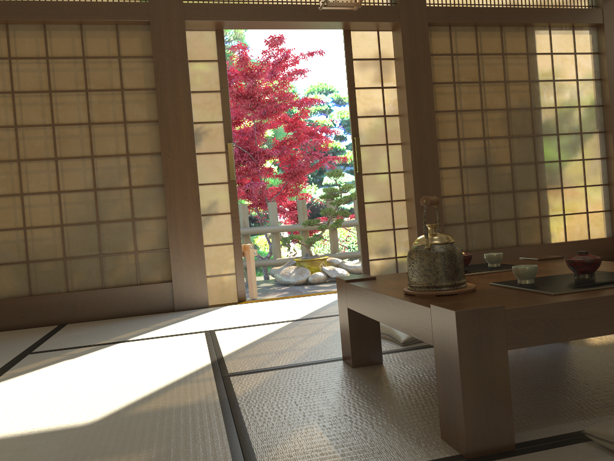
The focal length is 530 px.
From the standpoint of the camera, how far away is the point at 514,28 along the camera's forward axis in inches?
191

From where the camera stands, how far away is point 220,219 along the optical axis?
14.3ft

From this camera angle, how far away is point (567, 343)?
2209 mm

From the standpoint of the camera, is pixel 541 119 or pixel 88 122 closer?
pixel 88 122

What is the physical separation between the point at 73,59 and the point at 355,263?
384 centimetres

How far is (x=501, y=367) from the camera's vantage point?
50.1 inches

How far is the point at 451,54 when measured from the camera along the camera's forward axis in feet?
15.4

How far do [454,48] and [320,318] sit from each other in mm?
2873

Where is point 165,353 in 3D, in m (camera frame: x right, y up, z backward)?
(-0.70, -0.61, -2.64)

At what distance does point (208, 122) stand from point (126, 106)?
25.2 inches

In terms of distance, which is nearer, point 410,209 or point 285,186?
point 410,209

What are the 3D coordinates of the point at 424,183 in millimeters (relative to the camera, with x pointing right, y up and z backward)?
(1001, 397, -4542)

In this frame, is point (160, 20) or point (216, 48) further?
point (216, 48)

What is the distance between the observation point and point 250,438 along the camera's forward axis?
1.48m

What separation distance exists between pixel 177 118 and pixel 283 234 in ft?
22.3

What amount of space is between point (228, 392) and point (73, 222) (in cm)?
263

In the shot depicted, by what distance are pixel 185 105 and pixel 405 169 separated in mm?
1928

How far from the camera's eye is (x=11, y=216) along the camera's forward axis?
3899 mm

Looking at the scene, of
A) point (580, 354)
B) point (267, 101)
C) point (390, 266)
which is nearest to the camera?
point (580, 354)

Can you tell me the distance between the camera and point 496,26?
480 cm

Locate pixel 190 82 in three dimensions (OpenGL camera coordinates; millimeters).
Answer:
(-939, 1197, -4305)

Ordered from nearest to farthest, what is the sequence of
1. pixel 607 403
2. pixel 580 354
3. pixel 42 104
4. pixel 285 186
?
pixel 607 403, pixel 580 354, pixel 42 104, pixel 285 186

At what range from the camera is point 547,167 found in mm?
4924
